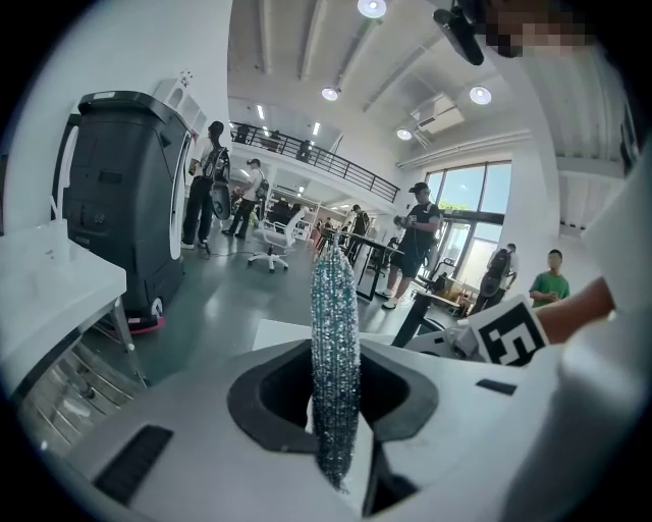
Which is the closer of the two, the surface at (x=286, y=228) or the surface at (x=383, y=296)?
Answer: the surface at (x=286, y=228)
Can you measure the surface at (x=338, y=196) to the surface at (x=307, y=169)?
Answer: 1.53 m
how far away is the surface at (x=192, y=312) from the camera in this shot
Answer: 0.75 m
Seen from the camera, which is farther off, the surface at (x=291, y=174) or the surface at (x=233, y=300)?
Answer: the surface at (x=291, y=174)
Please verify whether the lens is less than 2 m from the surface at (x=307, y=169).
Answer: no
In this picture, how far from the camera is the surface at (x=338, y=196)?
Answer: 5.57 m
